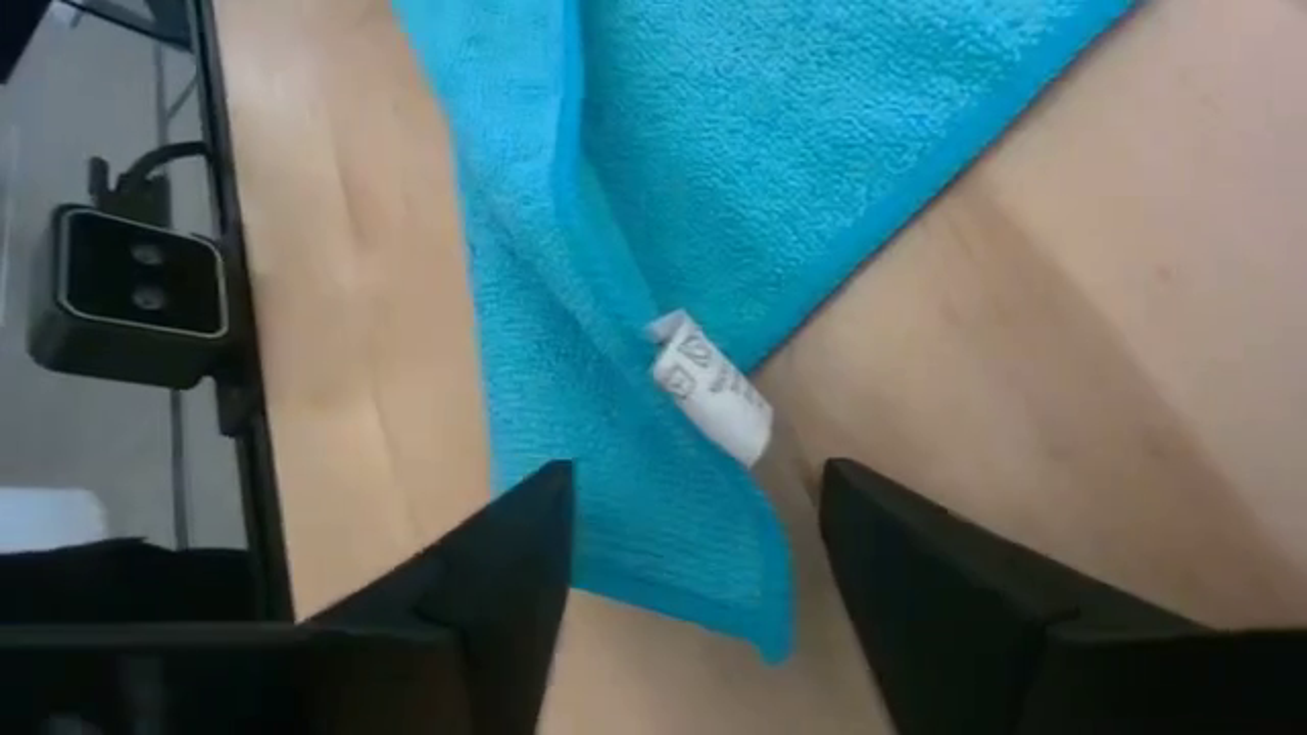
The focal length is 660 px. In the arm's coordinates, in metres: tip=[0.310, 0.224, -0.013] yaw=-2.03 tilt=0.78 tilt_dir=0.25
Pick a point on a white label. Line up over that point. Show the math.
White label: at (713, 388)
Where the gripper would land: (737, 484)
Error right in the picture ≈ 0.001 m
Error up in the picture ≈ 0.015 m
Picture right, in the arm's axes = (cos(yaw), sin(yaw)) = (cos(-2.03), sin(-2.03)) = (-0.443, -0.896)
Picture up, in the arm's axes = (-sin(yaw), cos(yaw)) = (0.896, -0.443)
Move = error right * picture right + error up * picture up = 0.001 * (-0.443, -0.896) + 0.015 * (0.896, -0.443) = (0.013, -0.008) m
Goal = tip + move = (0.310, 0.224) + (0.013, -0.008) = (0.323, 0.216) m
Distance to move = sqrt(0.013^2 + (-0.008)^2) = 0.015 m
Lined up before moving (within 0.02 m)? 0.015 < 0.02, so yes
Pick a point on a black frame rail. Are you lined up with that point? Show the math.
Black frame rail: at (241, 311)
Where the gripper would land: (737, 484)
Error right in the picture ≈ -0.183 m
Error up in the picture ≈ 0.060 m
Picture right, in the arm's axes = (cos(yaw), sin(yaw)) = (cos(-2.03), sin(-2.03)) = (-0.443, -0.896)
Picture up, in the arm's axes = (-sin(yaw), cos(yaw)) = (0.896, -0.443)
Move = error right * picture right + error up * picture up = -0.183 * (-0.443, -0.896) + 0.060 * (0.896, -0.443) = (0.135, 0.137) m
Goal = tip + move = (0.310, 0.224) + (0.135, 0.137) = (0.445, 0.361) m
Distance to move = sqrt(0.135^2 + 0.137^2) = 0.192 m
Lined up (within 0.02 m)? 0.192 >= 0.02, so no
